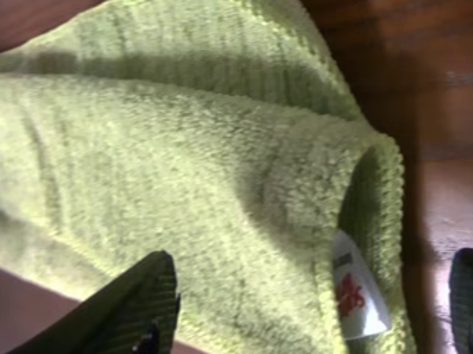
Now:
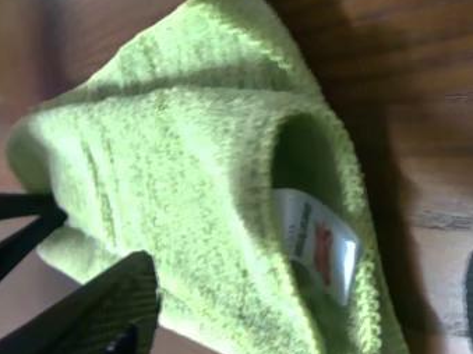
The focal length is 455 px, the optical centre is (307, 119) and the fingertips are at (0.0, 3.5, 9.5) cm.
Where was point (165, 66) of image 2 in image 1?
[139, 40]
